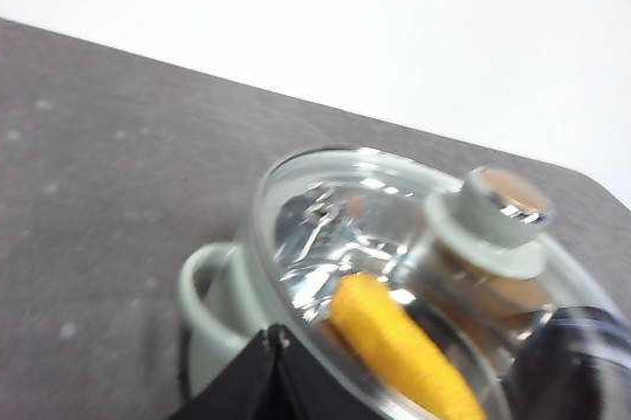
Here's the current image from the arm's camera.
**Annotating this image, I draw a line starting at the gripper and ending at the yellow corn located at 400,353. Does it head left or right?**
Right

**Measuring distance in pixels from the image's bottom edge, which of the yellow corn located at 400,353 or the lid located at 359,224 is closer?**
The yellow corn

